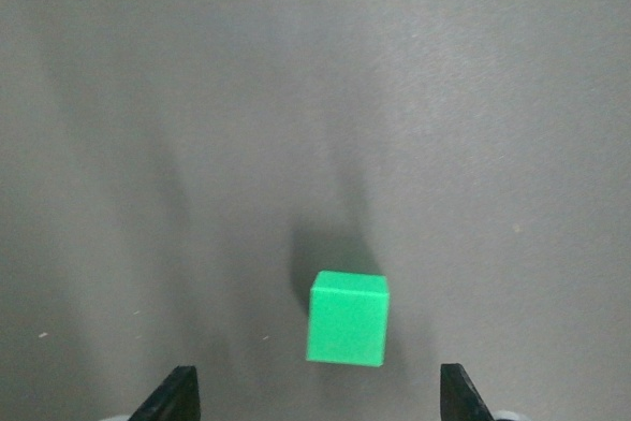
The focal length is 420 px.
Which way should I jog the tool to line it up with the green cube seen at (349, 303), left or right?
right

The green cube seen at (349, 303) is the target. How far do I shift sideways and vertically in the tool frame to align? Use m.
0.011 m right; 0.029 m up

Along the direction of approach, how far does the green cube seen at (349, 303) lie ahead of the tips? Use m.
~0.029 m

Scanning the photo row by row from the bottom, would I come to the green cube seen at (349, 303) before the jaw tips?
no

